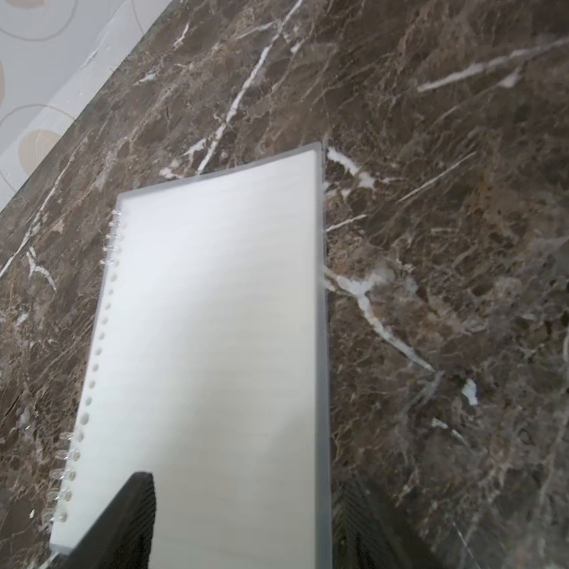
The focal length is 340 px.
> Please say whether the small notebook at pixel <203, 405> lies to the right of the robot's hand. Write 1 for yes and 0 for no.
0
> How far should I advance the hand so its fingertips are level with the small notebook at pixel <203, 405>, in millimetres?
73 mm.
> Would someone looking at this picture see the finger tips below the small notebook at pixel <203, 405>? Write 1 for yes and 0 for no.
1.
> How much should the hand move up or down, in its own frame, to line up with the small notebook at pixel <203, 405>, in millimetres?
Down by 39 mm.
